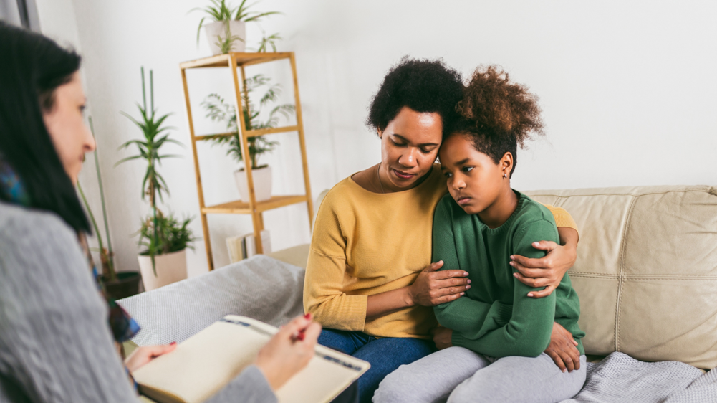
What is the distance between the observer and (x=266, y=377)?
0.62m

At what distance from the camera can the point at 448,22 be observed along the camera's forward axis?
181 centimetres

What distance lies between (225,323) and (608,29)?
4.52ft

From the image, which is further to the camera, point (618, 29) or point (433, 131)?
point (618, 29)

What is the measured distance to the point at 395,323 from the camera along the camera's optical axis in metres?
1.22

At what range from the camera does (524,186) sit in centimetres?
171

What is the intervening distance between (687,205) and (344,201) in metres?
0.83

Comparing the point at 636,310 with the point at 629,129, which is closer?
the point at 636,310

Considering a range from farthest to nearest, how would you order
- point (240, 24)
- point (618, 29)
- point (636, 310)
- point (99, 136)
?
1. point (99, 136)
2. point (240, 24)
3. point (618, 29)
4. point (636, 310)

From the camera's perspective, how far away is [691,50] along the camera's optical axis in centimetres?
134

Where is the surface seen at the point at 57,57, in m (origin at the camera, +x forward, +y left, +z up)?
(0.55, 0.35, 0.16)

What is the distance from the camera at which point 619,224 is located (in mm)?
1219

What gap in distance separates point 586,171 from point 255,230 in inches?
57.8

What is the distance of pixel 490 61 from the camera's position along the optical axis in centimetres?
173

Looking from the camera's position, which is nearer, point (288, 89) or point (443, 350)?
point (443, 350)

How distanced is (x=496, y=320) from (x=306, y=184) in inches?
57.9

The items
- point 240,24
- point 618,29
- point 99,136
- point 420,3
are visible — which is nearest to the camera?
point 618,29

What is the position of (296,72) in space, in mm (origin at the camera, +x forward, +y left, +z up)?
(2277, 297, 612)

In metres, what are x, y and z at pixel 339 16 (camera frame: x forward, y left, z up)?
(2.14, 0.09, 0.82)

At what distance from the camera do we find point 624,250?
1196 mm

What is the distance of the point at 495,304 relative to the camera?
1.07m

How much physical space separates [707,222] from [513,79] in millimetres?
792

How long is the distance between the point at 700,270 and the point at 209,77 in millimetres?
2463
